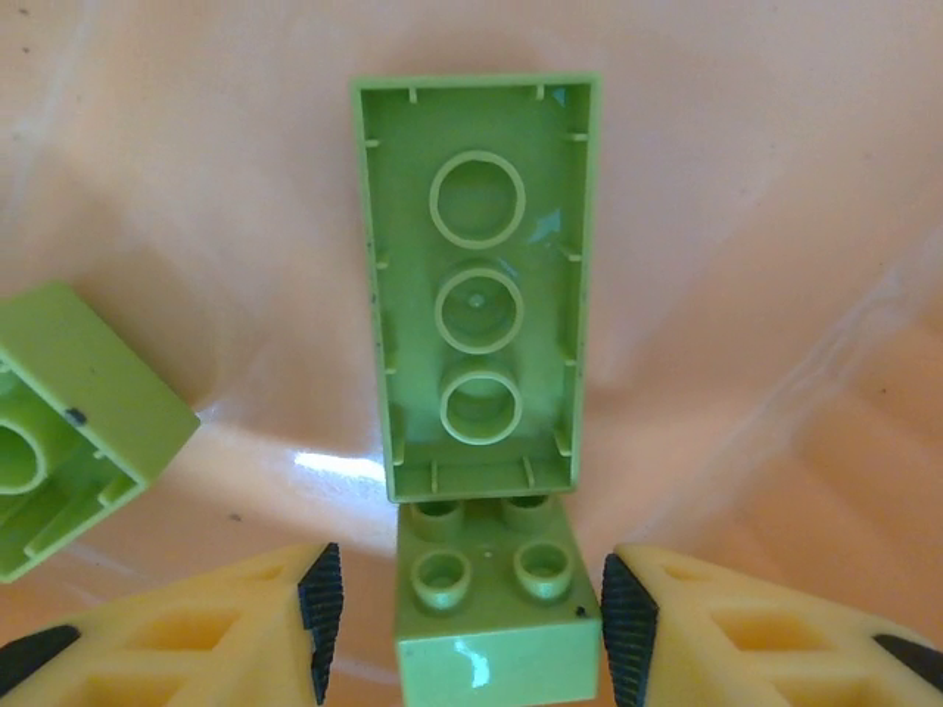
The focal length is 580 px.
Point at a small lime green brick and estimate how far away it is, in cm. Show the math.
Pixel: (494, 604)
Edge pixels: (397, 602), (596, 602)
Size in the image = 596 − 397 = 199 px
Actual size ≈ 3.0 cm
Distance from the camera = focal length × actual size / size in the image = 580 × 3.0 / 199 = 8.7 cm
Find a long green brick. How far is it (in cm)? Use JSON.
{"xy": [479, 295], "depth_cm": 8.3}
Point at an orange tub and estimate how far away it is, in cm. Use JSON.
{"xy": [766, 221], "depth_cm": 9.5}
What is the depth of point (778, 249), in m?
0.097
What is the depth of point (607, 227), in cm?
9.4
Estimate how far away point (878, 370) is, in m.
0.102
